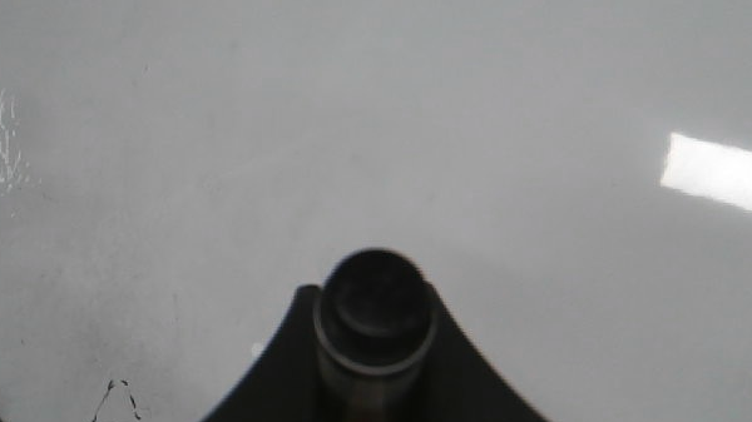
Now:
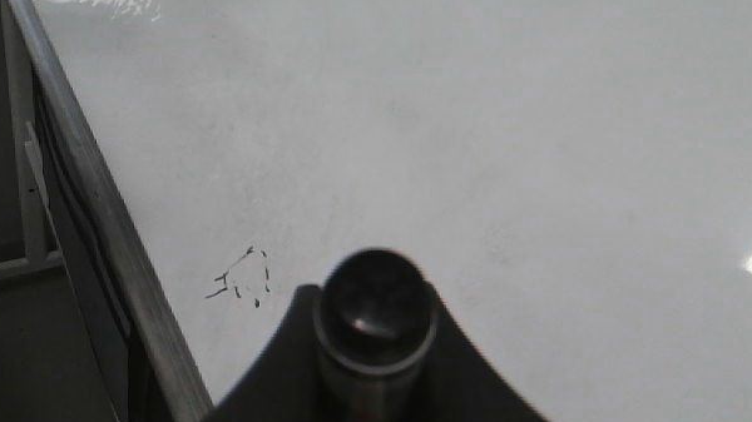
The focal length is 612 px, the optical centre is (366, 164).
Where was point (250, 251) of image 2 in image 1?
[110, 386]
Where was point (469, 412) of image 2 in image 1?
on the gripper
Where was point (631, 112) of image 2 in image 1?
[399, 105]
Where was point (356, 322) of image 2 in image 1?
moved
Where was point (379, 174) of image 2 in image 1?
[208, 255]
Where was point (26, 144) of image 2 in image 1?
out of view
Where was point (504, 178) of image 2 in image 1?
[317, 209]
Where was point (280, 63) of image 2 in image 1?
[88, 188]
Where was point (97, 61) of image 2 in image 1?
out of view
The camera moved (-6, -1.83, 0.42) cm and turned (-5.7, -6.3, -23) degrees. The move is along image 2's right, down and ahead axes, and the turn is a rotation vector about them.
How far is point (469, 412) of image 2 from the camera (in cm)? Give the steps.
In image 1: it moves with the camera, so can't triangulate
Depth by eye ≈ 7.2 cm
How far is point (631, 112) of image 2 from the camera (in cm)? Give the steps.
In image 1: (399, 105)
Lens distortion: small
Corrected for the turn = (399, 105) rotated by (5.7, 6.3, 23) degrees = (500, 75)
Parallax in x = 500 - 631 = -131 px
Pixels from centre = 500 - 366 = 134 px
Depth = (focal length · move right - pixels from centre · move ahead) / parallax = (612 · (-6) - 134 · 0.42) / (-131) = (-3672 - 56.28) / (-131) = -3728.28 / (-131) = 28.5 cm
